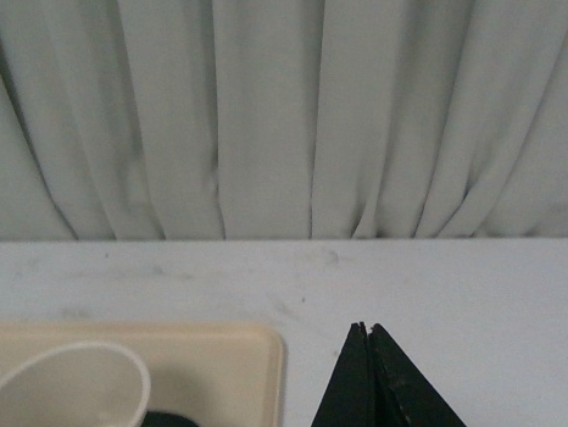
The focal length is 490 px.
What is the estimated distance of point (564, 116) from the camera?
1.470ft

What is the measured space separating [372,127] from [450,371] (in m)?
0.23

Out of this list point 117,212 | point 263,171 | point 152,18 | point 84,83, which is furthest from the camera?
point 117,212

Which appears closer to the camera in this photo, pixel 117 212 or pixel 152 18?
pixel 152 18

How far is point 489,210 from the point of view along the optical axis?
1.712ft

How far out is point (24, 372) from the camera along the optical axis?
291 mm

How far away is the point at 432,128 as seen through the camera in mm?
468

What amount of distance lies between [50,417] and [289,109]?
0.31 m

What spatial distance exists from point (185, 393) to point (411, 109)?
32.2 cm

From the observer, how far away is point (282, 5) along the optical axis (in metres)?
0.41

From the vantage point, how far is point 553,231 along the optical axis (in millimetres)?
548

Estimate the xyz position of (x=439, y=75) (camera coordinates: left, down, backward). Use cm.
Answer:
(-14.3, -12.7, -44.1)

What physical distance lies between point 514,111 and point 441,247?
0.17 meters

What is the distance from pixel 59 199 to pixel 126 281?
0.12m

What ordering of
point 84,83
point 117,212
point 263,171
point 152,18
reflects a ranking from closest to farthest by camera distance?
point 152,18
point 84,83
point 263,171
point 117,212

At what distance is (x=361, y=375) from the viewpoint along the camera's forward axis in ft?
0.26

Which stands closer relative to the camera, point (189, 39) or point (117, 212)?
point (189, 39)

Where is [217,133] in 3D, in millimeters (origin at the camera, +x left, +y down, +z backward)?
(64, -77, -477)

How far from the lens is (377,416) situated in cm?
8.3

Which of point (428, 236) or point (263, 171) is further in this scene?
point (428, 236)

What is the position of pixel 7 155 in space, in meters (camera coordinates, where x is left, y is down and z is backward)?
(0.278, -0.058, -0.502)

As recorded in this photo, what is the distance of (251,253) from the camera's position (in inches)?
21.73

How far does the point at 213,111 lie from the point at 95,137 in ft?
0.38
